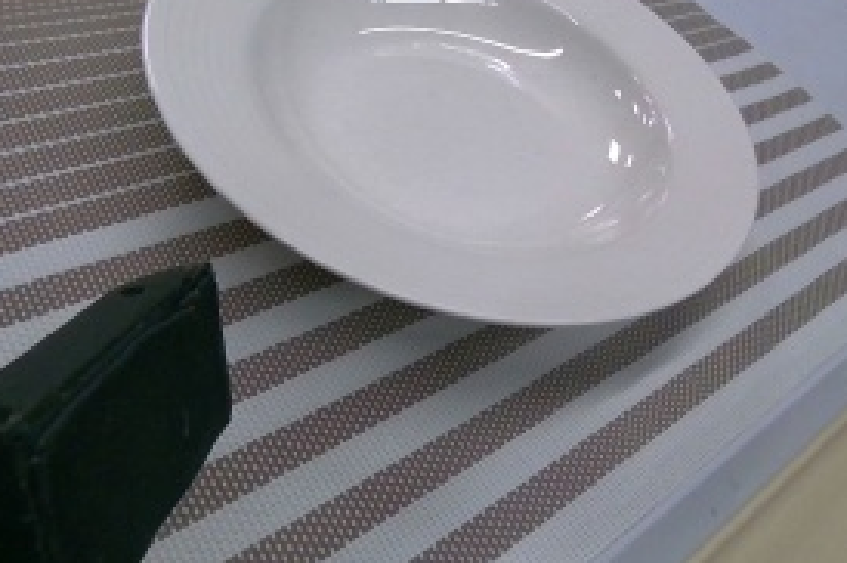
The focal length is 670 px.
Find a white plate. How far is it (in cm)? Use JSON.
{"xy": [443, 109], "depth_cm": 26.3}
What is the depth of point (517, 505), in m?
0.178
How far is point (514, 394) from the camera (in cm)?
19.8
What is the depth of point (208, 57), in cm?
20.2
